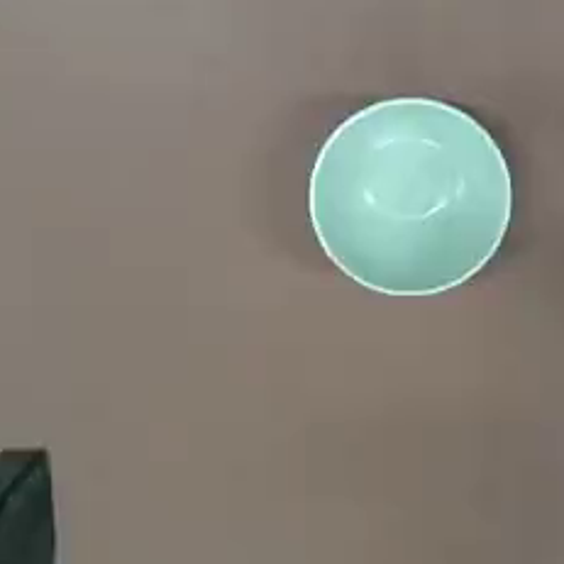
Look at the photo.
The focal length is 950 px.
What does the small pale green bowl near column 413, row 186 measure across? about 4.8 inches
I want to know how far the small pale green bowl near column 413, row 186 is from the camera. about 23.7 inches
